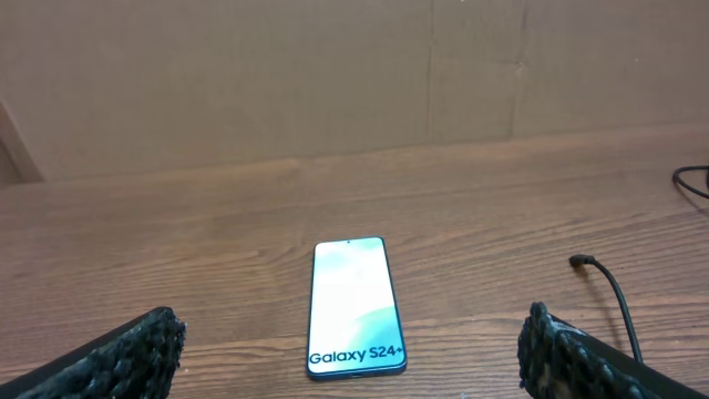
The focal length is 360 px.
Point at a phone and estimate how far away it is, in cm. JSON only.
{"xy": [356, 337], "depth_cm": 28.1}
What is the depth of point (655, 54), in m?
0.577
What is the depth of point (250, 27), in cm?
52.3
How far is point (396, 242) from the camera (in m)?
0.397
